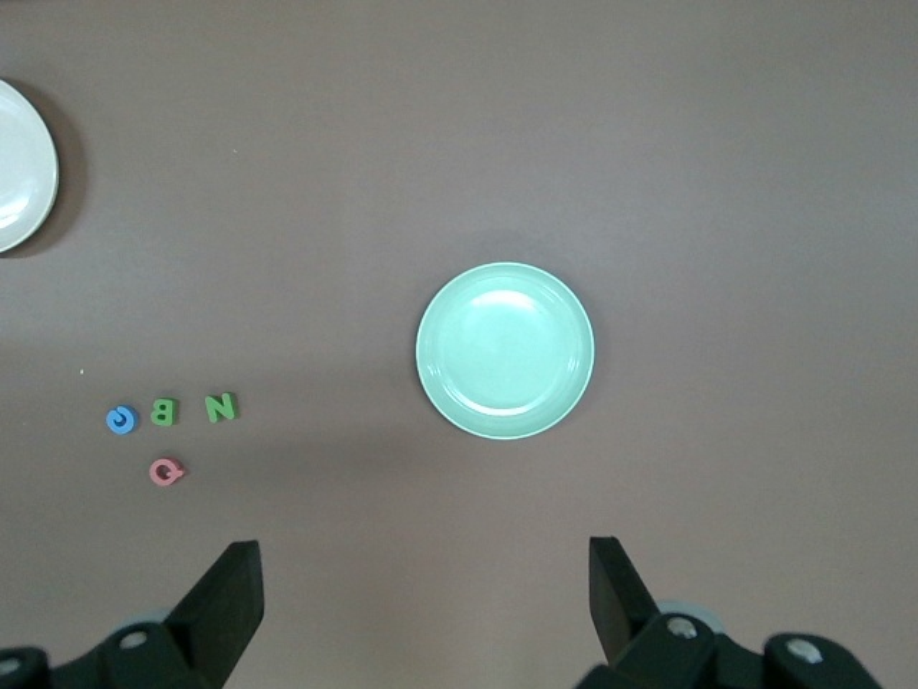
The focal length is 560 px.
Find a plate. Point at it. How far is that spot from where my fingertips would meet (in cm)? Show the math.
Where the fingertips would meet: at (425, 549), depth ≈ 16.4 cm
Plate: at (505, 333), depth ≈ 63.8 cm
Ahead = object depth - fingertip depth = 63.8 - 16.4 = 47.4 cm
Right of the fingertips ≈ 6.0 cm
Down from the fingertips ≈ -7.5 cm
Total distance = √(ahead² + right² + down²) = √(47.4² + 6.0² + (-7.5)²) = 48.4 cm
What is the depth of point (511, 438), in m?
0.63
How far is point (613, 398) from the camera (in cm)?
64.8
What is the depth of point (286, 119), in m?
0.62
